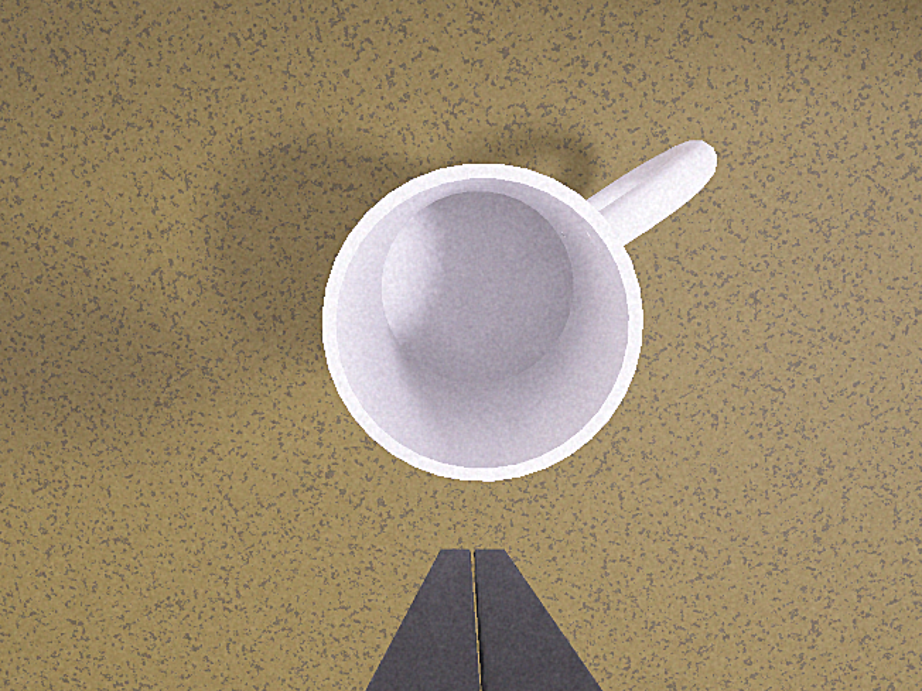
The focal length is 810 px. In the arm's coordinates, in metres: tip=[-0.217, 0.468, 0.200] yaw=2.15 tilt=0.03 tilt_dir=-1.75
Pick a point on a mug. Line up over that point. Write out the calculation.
Mug: at (495, 311)
Where the gripper would land: (470, 412)
Gap right in the image ~ 0.008 m
Gap up in the image ~ 0.036 m
Image right, in the arm's axes = (cos(yaw), sin(yaw)) = (cos(2.15), sin(2.15)) = (-0.547, 0.837)
Image up, in the arm's axes = (-sin(yaw), cos(yaw)) = (-0.837, -0.547)
Move = gap right * image right + gap up * image up = 0.008 * (-0.547, 0.837) + 0.036 * (-0.837, -0.547) = (-0.035, -0.013) m
New position = tip + move = (-0.217, 0.468) + (-0.035, -0.013) = (-0.252, 0.455) m
Distance to move = sqrt((-0.035)**2 + (-0.013)**2) = 0.037 m
Lined up already (within 0.02 m)? 0.037 >= 0.02, so no
